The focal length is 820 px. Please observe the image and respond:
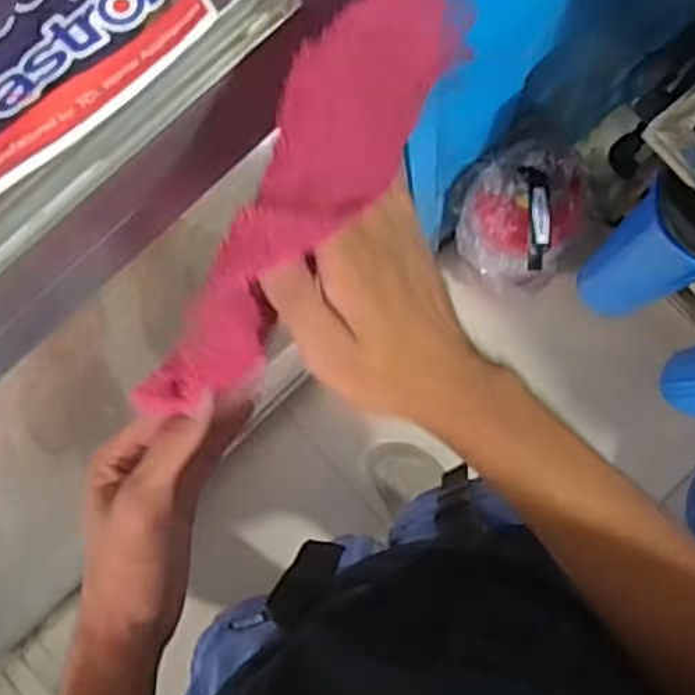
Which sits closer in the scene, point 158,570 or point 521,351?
point 158,570

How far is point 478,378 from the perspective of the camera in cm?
38.4

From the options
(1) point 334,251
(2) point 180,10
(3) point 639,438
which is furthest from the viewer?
(3) point 639,438

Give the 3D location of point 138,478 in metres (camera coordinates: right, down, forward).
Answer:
(-0.096, 0.060, 0.401)

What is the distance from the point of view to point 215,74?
37.7cm

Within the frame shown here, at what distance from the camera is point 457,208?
105.3 centimetres

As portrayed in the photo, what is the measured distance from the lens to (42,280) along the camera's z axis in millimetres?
410

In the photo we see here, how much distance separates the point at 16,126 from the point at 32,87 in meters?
0.020

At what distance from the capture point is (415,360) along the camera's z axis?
370 millimetres

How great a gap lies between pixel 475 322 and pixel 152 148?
39.45 inches

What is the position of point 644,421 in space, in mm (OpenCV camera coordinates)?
(477, 119, 1291)

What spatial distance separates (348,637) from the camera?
1.393ft

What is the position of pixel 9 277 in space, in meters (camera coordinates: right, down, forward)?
(-0.153, -0.033, 0.391)

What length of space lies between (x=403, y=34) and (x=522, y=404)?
0.178m

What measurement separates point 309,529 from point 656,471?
1.866 feet

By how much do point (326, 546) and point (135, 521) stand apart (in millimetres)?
280

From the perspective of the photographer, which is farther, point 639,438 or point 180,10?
point 639,438

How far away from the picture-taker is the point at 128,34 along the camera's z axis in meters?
0.307

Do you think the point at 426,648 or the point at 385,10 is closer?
the point at 385,10

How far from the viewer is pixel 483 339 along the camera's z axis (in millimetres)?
1344

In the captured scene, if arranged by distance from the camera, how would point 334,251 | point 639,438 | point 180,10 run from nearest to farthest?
point 180,10
point 334,251
point 639,438

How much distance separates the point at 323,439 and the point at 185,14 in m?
1.065

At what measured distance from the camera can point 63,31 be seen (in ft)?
0.953
